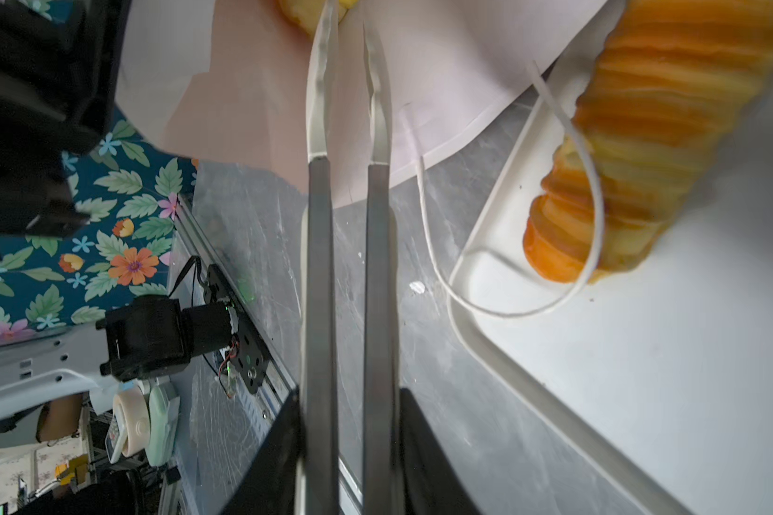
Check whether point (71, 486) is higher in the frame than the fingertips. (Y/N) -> N.
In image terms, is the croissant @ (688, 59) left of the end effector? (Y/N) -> N.
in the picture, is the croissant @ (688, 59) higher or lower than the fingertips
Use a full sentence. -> The croissant @ (688, 59) is higher in the picture.
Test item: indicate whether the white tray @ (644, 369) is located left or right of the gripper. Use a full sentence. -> Aligning the TCP with the white tray @ (644, 369) requires a shift to the right.
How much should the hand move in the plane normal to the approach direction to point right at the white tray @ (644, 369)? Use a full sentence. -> It's 0.139 metres to the right and 0.036 metres down in the gripper's frame.
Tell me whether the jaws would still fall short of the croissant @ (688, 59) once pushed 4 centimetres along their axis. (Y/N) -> Y.
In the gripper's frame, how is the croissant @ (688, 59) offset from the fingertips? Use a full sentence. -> Move the gripper 0.125 metres to the right, 0.087 metres up and 0.065 metres forward.
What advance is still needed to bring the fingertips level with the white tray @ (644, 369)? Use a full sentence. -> Moving straight along its axis, the tool tip reaches the level of the white tray @ (644, 369) after 0.039 metres.
